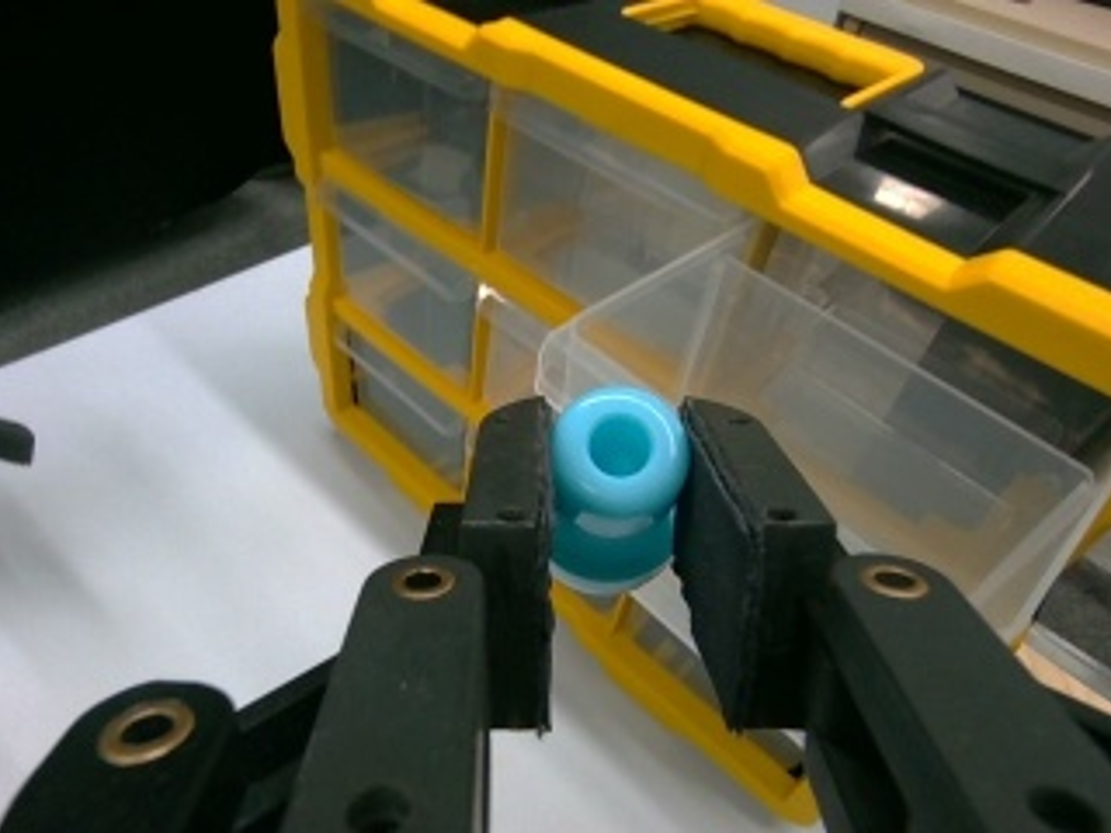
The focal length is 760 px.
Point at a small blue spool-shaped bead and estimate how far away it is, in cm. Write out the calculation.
Position in the image: (616, 487)
Endpoints: (621, 386), (621, 591)
Span in the image = 591 - 386 = 205 px
Real span ≈ 2.7 cm
Depth = focal length * real span / span in the image = 760 * 2.7 / 205 = 10.0 cm
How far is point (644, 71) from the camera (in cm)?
26.7
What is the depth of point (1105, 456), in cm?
19.5
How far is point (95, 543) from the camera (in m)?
0.455
